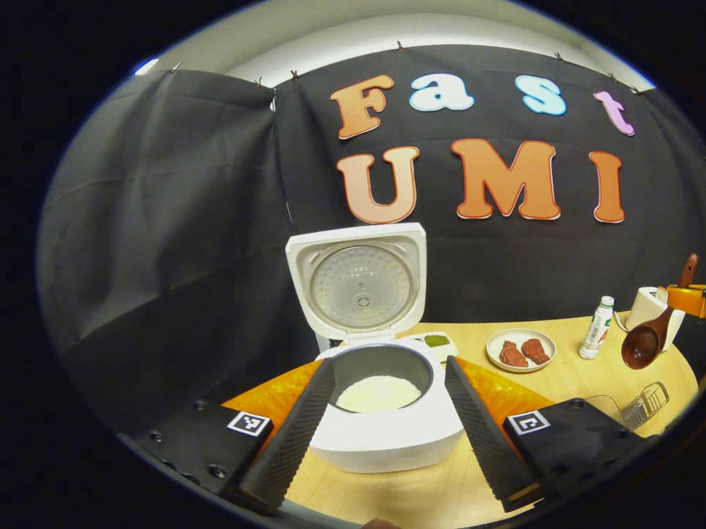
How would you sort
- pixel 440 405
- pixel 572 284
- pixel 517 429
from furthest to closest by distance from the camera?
pixel 572 284 > pixel 440 405 > pixel 517 429

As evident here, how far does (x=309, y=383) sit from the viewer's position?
113mm

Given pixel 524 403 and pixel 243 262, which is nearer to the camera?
pixel 524 403

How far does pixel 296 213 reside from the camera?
42.05 inches

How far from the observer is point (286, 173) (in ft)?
3.315

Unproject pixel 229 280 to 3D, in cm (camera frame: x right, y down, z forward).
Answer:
(-42.7, 5.8, 72.6)

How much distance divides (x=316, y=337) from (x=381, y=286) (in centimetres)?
87.6

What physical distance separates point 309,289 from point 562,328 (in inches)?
29.53

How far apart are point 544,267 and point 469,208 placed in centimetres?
33.2

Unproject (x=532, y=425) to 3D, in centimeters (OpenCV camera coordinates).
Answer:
(6.0, 6.6, 4.5)

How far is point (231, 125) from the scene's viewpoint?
0.707 metres

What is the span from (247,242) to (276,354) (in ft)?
1.723

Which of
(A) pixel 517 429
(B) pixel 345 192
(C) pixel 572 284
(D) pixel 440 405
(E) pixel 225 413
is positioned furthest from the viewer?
(B) pixel 345 192

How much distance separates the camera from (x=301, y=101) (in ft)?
2.839

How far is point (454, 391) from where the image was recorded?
0.357 feet

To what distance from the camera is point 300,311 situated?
107.6cm

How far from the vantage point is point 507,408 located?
6.7cm

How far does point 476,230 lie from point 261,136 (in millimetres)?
1003

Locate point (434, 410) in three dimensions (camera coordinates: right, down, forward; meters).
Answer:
(0.096, 0.213, 0.233)

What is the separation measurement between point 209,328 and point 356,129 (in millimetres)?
960

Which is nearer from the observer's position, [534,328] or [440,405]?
[440,405]

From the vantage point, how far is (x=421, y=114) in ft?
2.121

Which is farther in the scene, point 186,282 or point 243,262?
point 243,262
